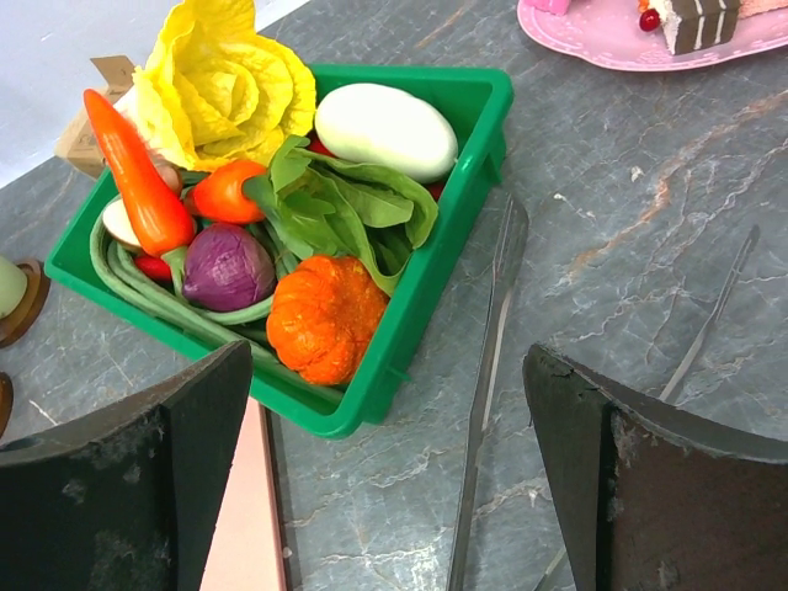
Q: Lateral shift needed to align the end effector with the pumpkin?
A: 1.3 inches to the left.
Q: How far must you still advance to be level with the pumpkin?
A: 3.5 inches.
